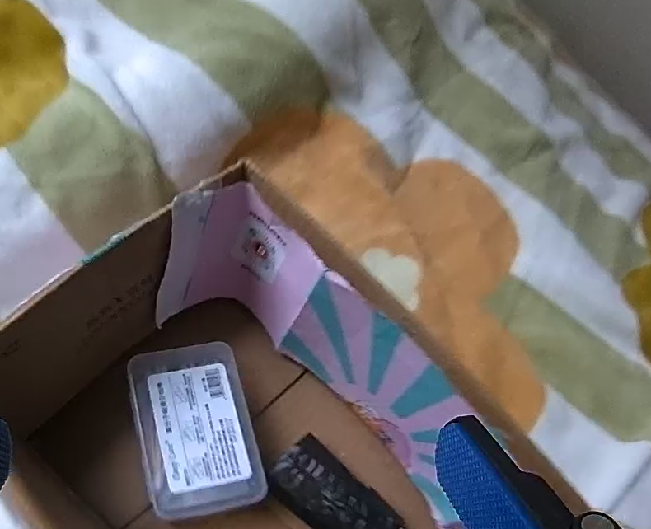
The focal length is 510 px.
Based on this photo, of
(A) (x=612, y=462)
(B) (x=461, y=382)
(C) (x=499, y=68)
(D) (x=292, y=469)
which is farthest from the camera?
(C) (x=499, y=68)

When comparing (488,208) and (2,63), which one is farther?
(488,208)

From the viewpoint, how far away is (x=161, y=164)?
29.5 centimetres

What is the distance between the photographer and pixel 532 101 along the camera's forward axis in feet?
1.459

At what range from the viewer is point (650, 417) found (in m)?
0.336

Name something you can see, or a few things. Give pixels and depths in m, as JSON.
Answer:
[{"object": "striped flower blanket", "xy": [143, 42], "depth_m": 0.308}, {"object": "open cardboard box", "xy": [61, 306], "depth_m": 0.194}]

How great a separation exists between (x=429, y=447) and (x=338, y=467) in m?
0.051

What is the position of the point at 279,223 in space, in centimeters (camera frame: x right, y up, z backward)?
(-2.2, 2.0, -24.9)

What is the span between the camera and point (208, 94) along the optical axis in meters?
0.306

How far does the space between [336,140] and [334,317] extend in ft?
0.526

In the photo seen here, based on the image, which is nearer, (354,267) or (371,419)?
(354,267)

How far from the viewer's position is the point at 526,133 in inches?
16.69

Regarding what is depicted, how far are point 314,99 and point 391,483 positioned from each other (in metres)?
0.263

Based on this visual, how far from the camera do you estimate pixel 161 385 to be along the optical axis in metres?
0.243

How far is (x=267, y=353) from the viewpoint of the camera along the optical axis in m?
0.299

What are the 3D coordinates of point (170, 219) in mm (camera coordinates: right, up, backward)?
(-70, 21, -225)

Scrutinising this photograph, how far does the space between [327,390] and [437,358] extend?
9.7 cm

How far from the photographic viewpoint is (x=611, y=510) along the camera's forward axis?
0.964ft
